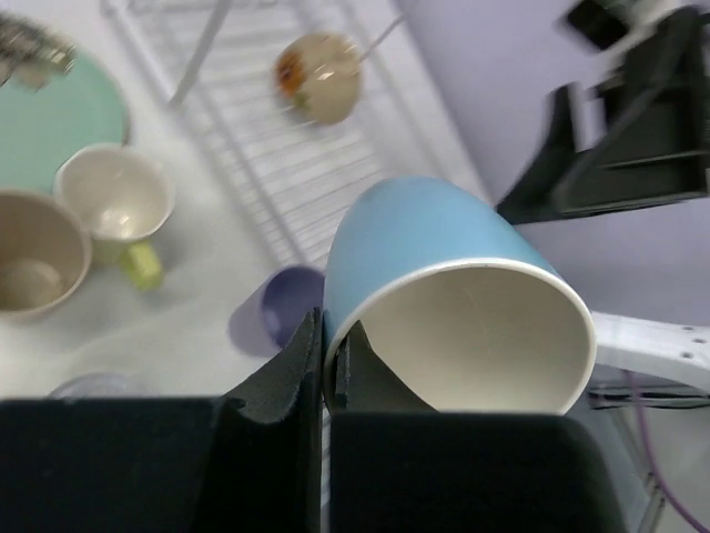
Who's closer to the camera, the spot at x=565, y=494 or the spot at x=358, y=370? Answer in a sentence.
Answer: The spot at x=565, y=494 is nearer.
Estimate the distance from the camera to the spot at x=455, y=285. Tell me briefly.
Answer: Around 7.3 inches.
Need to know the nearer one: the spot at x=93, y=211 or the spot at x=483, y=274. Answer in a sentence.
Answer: I'd say the spot at x=483, y=274.
